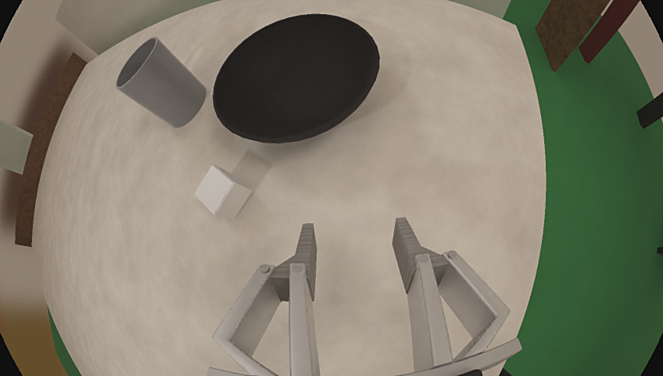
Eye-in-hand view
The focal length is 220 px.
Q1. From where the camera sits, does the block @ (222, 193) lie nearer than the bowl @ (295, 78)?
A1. yes

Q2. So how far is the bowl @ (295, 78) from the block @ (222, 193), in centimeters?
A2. ~15.7 centimeters

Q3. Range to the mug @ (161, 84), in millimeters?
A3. ~191 millimeters

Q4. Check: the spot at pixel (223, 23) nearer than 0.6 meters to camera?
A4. yes

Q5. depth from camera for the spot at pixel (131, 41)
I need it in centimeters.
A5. ~43.9 centimeters

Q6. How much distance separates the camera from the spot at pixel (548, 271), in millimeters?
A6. ~635 millimeters

